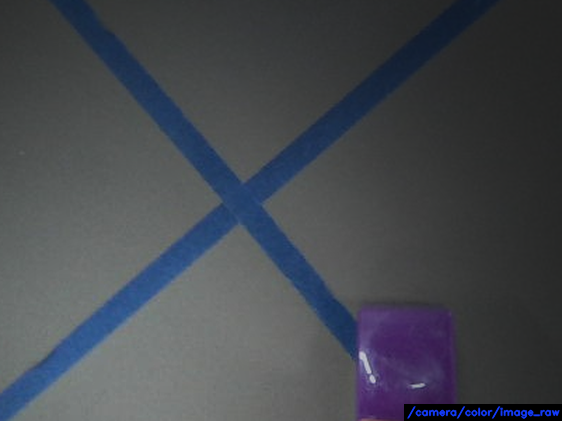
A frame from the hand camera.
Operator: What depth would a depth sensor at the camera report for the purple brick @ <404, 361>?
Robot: That's 19.9 cm.
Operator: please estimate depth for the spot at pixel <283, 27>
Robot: It's about 23.7 cm away.
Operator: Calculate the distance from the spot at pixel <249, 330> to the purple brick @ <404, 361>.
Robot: Straight line: 6.1 cm.
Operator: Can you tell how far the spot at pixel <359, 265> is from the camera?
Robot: About 22.9 cm from the camera.
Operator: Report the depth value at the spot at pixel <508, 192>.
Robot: That's 22.2 cm.
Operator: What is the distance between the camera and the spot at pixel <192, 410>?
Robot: Roughly 23.5 cm from the viewpoint.
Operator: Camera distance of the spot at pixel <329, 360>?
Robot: The spot at pixel <329, 360> sits about 22.8 cm away.
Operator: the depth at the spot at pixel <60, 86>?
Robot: Approximately 24.9 cm.
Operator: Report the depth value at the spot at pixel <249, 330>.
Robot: It's 23.3 cm away.
